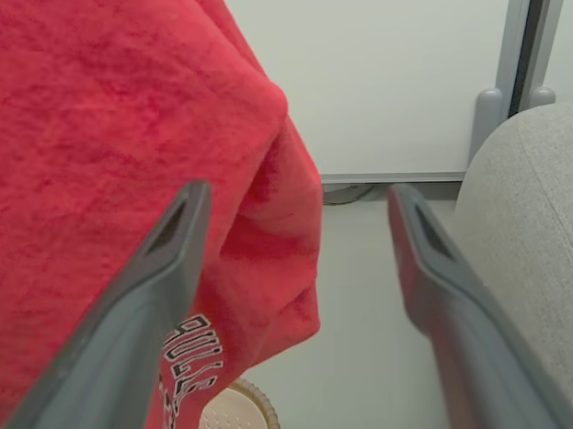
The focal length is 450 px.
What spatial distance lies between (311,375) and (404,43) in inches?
19.50

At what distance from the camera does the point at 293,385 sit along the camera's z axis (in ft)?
1.979

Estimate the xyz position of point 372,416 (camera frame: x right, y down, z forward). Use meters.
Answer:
(0.103, 0.244, 0.560)

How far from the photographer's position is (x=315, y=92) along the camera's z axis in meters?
0.724

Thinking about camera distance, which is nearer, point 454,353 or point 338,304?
point 454,353

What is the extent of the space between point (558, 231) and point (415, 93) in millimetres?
450

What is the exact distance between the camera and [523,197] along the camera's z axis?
35.6 cm

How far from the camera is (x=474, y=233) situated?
42.5 centimetres

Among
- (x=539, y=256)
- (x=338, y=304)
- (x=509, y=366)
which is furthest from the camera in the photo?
(x=338, y=304)

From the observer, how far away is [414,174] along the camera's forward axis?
0.806 metres

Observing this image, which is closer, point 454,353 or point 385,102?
point 454,353

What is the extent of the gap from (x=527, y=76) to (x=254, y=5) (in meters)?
0.439

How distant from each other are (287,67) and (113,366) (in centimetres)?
68.5

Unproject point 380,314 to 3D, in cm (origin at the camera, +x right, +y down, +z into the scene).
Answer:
(13.7, 14.6, 67.2)

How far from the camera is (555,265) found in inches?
11.57

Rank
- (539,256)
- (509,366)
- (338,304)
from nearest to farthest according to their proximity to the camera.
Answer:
(509,366) < (539,256) < (338,304)

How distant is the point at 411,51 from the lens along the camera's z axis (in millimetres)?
664

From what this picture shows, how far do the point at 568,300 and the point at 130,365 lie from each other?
284 millimetres

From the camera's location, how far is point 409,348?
623 millimetres

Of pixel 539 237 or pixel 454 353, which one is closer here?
pixel 454 353

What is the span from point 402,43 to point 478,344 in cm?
67.0

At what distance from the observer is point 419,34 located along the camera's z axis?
2.114 feet

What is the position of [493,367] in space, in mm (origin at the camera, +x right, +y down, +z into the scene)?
(29, 21, 63)
